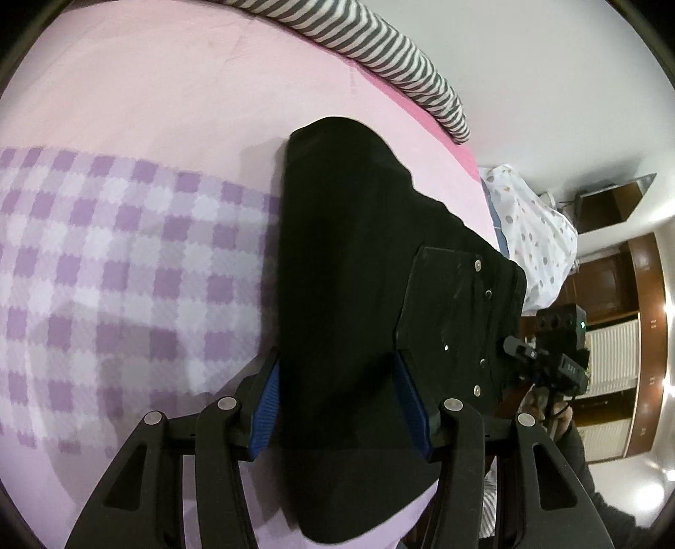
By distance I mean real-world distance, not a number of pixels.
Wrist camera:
Input: What's the as-the-crow-flies distance from the point at (365,400) to the point at (321,198)? Tell me briefly.
Output: Around 96 mm.
Input: nearer the camera? the point at (321,198) or the point at (441,148)
Tell me briefly.
Output: Should be the point at (321,198).
Input: is the point at (269,471) closer than 42 mm to the camera
Answer yes or no.
Output: no
Input: Give me the range from the camera to the point at (365,400). Tell me briefly.
Output: Roughly 113 mm from the viewpoint.
Input: Check which of the point at (328,172) and the point at (155,457) is farther from the camera. Tell me briefly.
Output: My answer is the point at (328,172).
Input: What distance separates the point at (455,206) from the camera? Tell me briefly.
Output: It's 358 mm away.
Input: Any idea how far the point at (155,457) is from the point at (269,471)? Tell me briefly.
Output: Close to 76 mm.
Input: Compute the norm of the vector from the point at (328,172) to the point at (441,148). Tell me briefly.
Output: Best guess: 389 mm.
